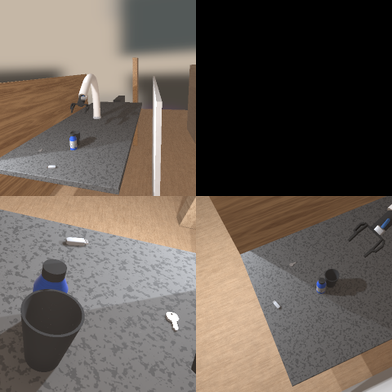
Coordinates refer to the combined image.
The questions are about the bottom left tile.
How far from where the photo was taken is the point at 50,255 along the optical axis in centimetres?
49.9

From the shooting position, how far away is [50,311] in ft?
1.008

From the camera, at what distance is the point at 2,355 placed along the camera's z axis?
30.5 centimetres

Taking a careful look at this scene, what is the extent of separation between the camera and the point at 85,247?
55.1cm

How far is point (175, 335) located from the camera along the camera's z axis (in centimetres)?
43.0

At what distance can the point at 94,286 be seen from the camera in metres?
0.464

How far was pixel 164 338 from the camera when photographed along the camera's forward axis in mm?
416

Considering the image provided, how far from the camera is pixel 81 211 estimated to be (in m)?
2.446
